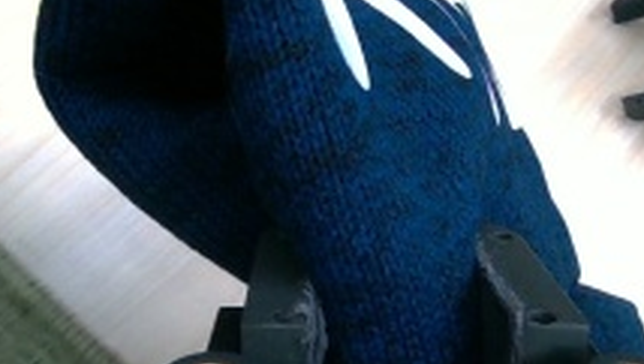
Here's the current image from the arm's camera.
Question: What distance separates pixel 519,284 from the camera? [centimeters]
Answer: Around 8.4 cm.

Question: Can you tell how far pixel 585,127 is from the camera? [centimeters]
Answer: Around 45.0 cm.

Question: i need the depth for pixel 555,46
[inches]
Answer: Around 18.7 in.

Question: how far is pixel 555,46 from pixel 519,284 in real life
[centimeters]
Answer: Around 43.1 cm.

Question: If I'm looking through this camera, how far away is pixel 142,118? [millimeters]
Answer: Around 112 mm.

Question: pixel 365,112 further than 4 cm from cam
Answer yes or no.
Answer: Yes.

